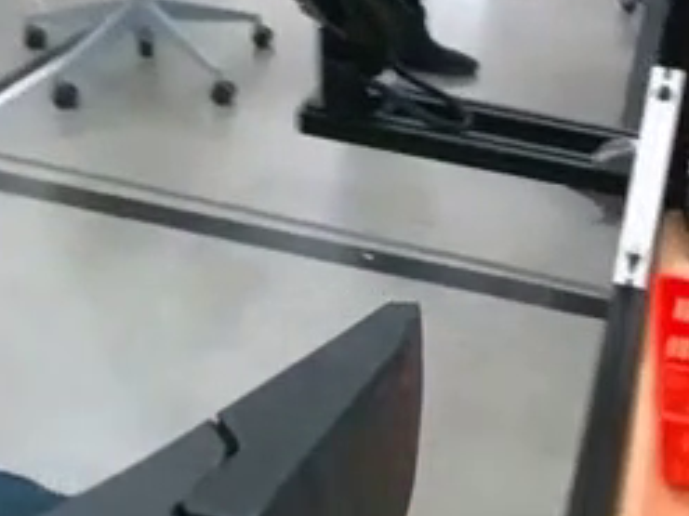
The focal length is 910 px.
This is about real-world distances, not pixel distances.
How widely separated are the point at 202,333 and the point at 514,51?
4.875ft

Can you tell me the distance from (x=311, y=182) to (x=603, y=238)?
2.328 ft

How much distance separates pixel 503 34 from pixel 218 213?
126.4 centimetres

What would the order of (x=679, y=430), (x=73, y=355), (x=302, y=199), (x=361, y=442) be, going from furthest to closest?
(x=302, y=199) > (x=73, y=355) > (x=679, y=430) > (x=361, y=442)

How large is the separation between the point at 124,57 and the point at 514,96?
1121 mm

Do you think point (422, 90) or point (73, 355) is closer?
point (422, 90)

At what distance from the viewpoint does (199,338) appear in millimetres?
1804

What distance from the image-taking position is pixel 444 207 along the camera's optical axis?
2.13 metres

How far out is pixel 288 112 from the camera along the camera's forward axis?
8.154 ft

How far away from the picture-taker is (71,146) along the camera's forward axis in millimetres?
2356

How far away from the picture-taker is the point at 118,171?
2.27 m

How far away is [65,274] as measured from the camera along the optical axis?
1.97 metres

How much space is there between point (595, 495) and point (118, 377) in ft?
4.59

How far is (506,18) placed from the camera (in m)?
3.02

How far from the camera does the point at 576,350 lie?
5.719 ft

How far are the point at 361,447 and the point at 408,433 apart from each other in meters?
0.02

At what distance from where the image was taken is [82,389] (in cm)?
171.1

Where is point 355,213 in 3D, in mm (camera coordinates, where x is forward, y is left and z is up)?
(2118, -33, 104)

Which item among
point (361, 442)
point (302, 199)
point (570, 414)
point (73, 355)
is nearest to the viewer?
point (361, 442)

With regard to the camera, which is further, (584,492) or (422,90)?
(422,90)

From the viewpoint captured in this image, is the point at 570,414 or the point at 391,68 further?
the point at 570,414

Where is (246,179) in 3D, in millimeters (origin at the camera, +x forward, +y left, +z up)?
(2239, 219, 188)

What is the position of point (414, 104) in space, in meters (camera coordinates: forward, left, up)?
(0.702, -0.055, 0.119)
